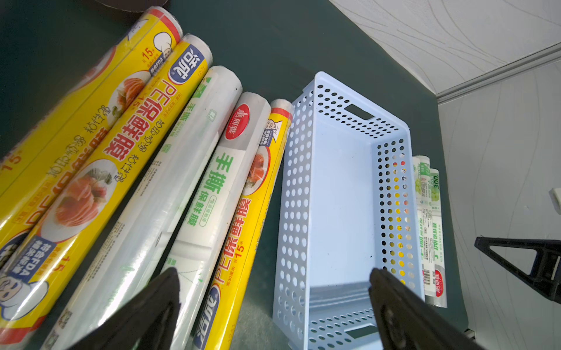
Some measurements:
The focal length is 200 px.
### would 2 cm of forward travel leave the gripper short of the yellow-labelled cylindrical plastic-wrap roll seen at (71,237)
Yep

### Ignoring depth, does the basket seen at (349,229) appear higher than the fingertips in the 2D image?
Yep

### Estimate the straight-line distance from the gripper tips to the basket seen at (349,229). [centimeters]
31.8 cm

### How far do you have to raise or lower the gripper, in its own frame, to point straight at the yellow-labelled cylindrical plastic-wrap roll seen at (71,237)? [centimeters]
2.8 cm down

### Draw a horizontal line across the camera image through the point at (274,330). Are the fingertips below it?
Nope

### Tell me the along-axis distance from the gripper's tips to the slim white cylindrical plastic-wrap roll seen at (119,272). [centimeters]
4.7 cm

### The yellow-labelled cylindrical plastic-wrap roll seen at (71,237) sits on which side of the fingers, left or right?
Left

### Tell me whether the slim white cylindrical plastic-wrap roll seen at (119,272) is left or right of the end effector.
Left

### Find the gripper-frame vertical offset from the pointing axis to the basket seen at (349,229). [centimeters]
17.8 cm down

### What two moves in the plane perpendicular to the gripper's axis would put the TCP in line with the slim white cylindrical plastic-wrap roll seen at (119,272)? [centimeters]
13.0 cm left / 5.8 cm down

